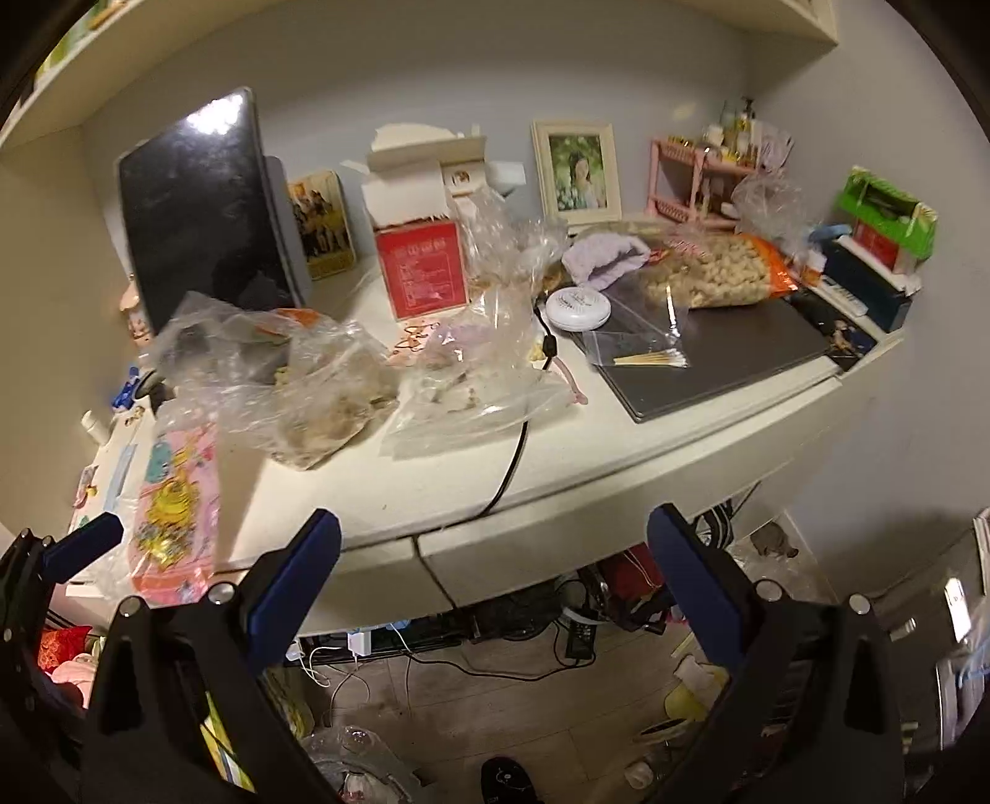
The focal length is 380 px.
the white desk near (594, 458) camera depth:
315 mm.
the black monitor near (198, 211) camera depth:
309 mm.
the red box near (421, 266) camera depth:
453 mm.
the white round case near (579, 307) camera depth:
396 mm.
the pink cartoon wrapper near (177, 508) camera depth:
270 mm.
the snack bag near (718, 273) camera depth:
387 mm.
